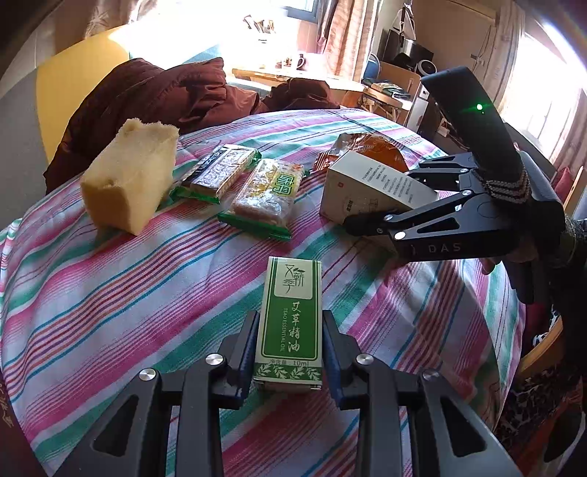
What's the minimum gripper opening that fits around the small green box @ (290, 323)? 3.0 centimeters
How far away does the bench @ (110, 294) sit from the point where this was shot? 12.6 centimeters
i need the depth for the small green box @ (290, 323) 10.4 centimeters
